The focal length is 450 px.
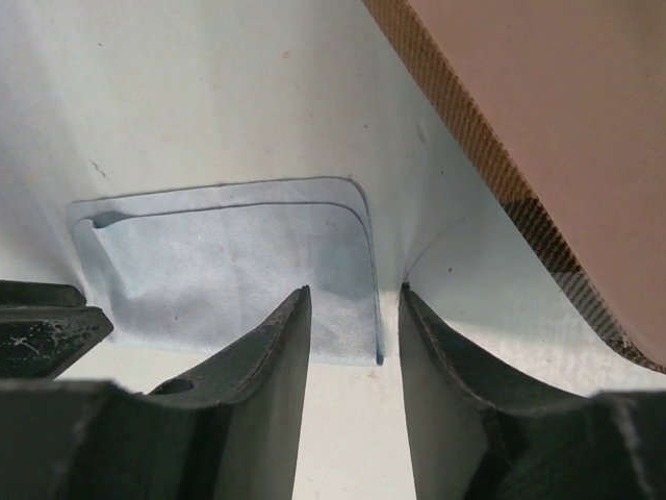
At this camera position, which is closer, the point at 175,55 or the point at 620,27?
the point at 620,27

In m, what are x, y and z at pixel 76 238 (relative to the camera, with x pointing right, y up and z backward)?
(-0.114, 0.005, -0.205)

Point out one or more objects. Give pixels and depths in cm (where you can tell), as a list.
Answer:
- plaid-edged tan case (621,156)
- cloth (226,266): 17.6 cm

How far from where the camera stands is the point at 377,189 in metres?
0.139

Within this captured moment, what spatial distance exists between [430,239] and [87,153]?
0.139 meters

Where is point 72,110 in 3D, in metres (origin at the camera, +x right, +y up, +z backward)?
(-0.099, 0.053, -0.176)

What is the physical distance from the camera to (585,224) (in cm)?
8.0

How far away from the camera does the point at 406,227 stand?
140 mm

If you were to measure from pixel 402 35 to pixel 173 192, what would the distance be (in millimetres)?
121

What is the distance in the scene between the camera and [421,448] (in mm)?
97

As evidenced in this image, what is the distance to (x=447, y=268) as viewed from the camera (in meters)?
0.140

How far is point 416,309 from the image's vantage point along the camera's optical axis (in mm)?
121

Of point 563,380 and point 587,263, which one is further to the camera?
point 563,380

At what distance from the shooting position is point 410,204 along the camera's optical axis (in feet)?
0.447

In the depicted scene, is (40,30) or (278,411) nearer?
(278,411)

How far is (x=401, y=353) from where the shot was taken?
0.474 feet

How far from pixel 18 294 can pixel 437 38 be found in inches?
7.86

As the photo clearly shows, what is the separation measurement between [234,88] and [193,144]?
0.090ft
